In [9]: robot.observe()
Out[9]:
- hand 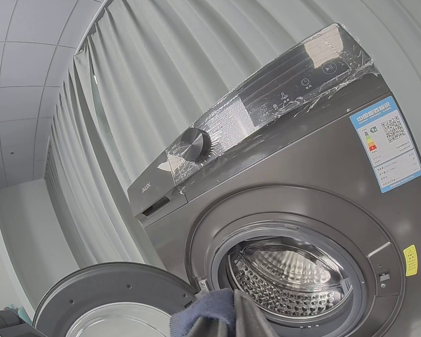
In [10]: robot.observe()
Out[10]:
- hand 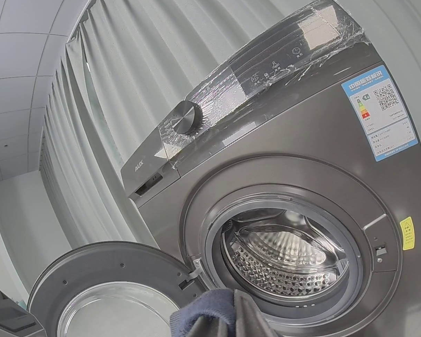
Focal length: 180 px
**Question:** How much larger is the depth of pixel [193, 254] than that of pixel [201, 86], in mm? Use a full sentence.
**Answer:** From the viewpoint, pixel [193, 254] is farther than pixel [201, 86] by approximately 107 mm.

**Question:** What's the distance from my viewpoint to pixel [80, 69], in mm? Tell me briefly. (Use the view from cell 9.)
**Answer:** Judging by eye, pixel [80, 69] is 1562 mm from the camera.

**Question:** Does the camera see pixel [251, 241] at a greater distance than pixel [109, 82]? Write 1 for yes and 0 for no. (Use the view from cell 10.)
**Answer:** 0

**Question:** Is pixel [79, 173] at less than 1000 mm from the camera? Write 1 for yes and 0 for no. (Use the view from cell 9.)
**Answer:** 0

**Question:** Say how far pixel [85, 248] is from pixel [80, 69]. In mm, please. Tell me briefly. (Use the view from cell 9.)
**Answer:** The distance separating pixel [85, 248] and pixel [80, 69] is roughly 2134 mm.

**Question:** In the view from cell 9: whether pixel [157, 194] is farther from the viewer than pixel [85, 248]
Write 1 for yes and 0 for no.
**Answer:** 0

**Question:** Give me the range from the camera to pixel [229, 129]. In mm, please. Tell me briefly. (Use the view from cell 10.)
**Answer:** Judging by eye, pixel [229, 129] is 281 mm from the camera.

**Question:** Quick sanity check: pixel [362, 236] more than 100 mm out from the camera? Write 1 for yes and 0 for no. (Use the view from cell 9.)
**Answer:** 1

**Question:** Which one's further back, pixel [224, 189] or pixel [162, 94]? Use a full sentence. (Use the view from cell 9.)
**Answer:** Of the two, pixel [224, 189] and pixel [162, 94], the farther is pixel [162, 94].

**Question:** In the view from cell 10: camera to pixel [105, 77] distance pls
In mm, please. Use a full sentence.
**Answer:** The estimated depth of pixel [105, 77] from the camera is 1279 mm.

